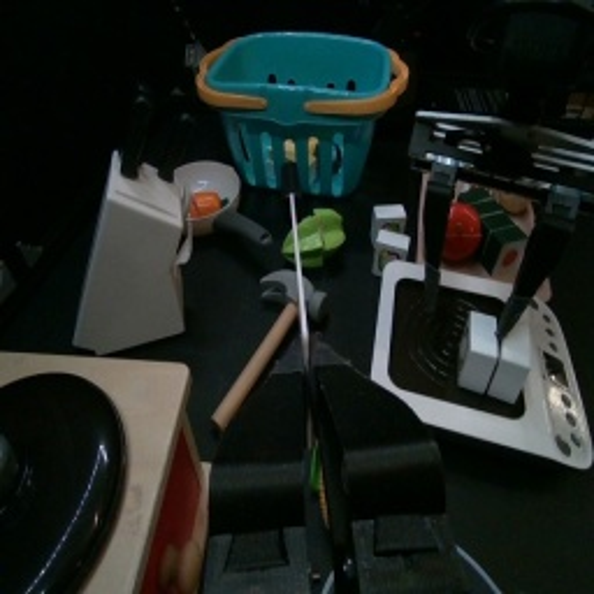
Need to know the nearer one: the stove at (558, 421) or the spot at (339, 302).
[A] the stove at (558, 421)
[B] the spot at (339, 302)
A
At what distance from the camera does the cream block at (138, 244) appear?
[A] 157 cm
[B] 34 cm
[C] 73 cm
B
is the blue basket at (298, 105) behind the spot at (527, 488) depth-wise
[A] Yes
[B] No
A
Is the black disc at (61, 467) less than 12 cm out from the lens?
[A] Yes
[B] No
B
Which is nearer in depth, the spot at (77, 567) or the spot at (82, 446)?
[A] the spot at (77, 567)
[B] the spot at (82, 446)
A
